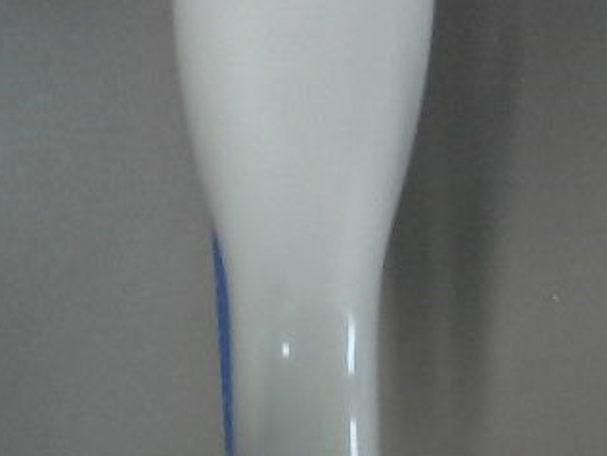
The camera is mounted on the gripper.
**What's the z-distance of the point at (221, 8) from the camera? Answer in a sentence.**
It's 0.134 m away.

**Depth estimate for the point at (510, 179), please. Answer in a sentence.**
Its depth is about 0.242 m.

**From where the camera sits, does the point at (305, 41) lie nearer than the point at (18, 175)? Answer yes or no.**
Yes.

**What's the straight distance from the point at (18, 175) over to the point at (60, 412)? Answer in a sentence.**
That's roughly 0.070 m.

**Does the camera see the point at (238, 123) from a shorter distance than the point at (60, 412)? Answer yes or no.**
Yes.

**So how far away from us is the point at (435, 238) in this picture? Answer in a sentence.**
The point at (435, 238) sits about 0.245 m away.

